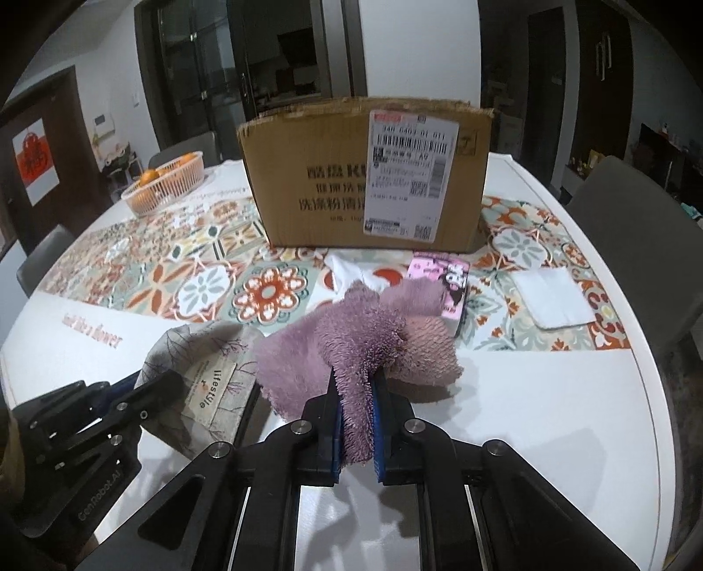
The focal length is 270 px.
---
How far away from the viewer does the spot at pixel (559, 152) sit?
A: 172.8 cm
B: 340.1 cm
A
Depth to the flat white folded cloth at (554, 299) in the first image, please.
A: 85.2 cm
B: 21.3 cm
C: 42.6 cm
B
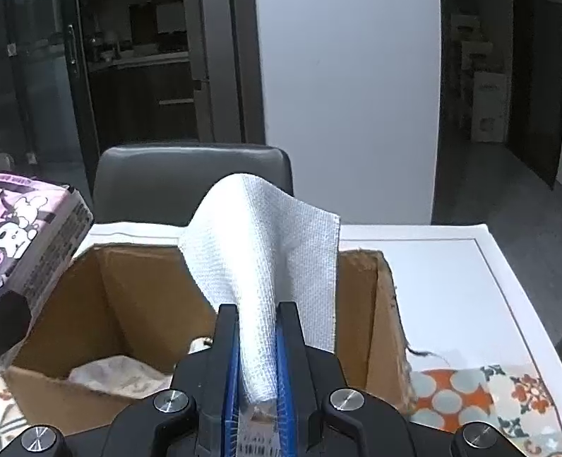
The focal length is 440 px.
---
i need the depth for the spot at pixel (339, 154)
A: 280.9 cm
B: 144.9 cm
B
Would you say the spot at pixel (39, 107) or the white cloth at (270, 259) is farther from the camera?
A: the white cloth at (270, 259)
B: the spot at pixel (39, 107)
B
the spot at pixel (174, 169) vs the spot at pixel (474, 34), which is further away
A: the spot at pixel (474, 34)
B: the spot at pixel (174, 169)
A
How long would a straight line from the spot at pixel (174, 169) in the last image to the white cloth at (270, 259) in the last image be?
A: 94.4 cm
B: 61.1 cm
B
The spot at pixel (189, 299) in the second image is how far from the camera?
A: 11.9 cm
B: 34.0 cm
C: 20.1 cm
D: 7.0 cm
B
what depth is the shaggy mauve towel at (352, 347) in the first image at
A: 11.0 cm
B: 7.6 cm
A
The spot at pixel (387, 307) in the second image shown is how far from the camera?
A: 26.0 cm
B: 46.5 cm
A
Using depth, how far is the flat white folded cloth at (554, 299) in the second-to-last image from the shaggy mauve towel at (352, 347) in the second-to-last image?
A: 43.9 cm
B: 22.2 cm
B
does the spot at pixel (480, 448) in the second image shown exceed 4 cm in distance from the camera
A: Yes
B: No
A
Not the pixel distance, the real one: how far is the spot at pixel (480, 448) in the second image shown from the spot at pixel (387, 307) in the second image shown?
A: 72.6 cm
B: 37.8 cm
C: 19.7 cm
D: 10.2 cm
C
